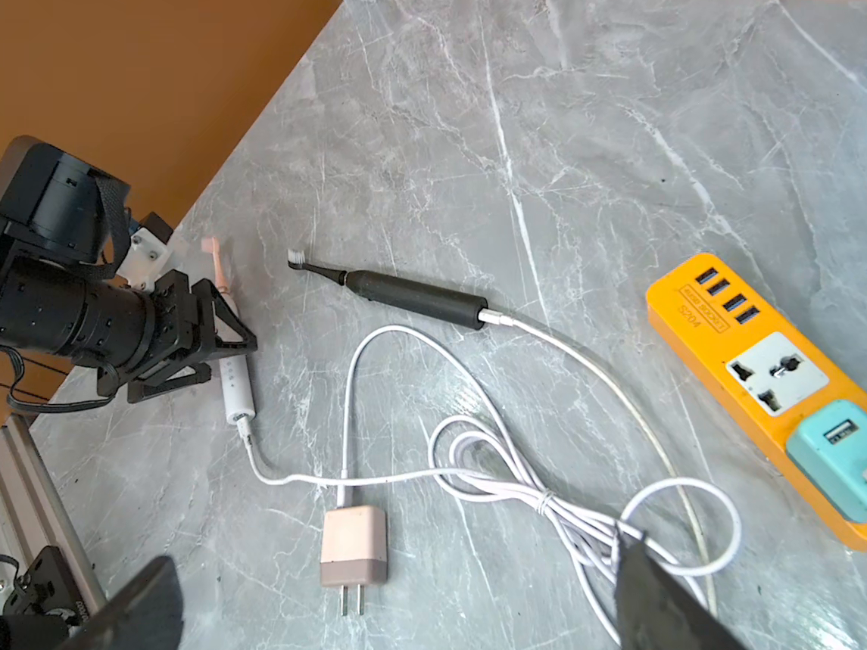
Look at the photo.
Prompt: How far across, left or right, is the orange power strip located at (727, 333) from the jaws in inches? Use signs: + is right.
Response: 7.4

Prompt: Looking at this photo, what's the depth of the black electric toothbrush in inches?
Response: 16.6

Prompt: How far forward must the end effector still travel before its fingertips draw level with the orange power strip in inches?
Response: 7.6

